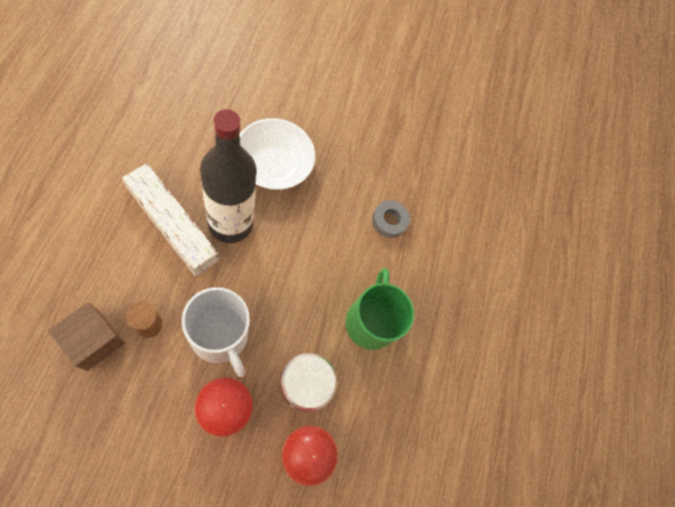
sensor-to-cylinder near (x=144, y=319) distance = 70.4 centimeters
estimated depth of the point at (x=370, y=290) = 78.2 centimeters
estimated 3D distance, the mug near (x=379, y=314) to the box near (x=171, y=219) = 37.2 centimeters
